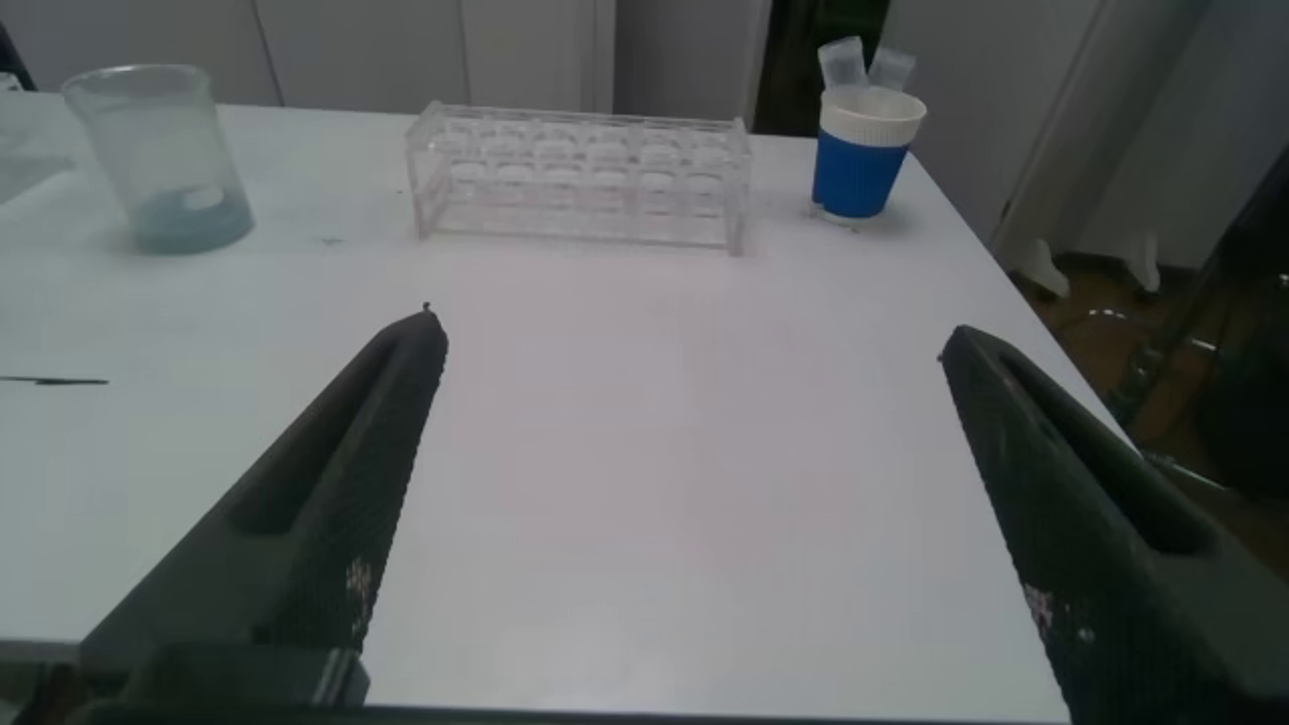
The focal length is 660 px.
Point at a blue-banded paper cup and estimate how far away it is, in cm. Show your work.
Position in the image: (871, 117)
Opposite edges: (862, 218), (875, 88)
Size in the image = sqrt((875 - 862)**2 + (218 - 88)**2) = 131 px
Physical size ~ 10.0 cm
Distance = focal length * physical size / size in the image = 660 * 10.0 / 131 = 50.4 cm
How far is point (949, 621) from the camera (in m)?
0.267
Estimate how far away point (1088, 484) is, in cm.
8.4
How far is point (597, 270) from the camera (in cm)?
45.3
